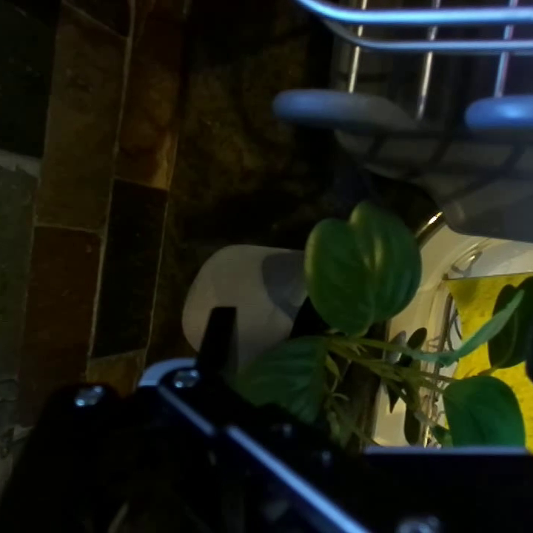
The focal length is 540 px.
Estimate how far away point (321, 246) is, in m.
0.196
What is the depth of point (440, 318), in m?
0.338
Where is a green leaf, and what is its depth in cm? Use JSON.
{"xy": [480, 402], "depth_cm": 21.2}
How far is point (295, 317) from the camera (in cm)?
22.2
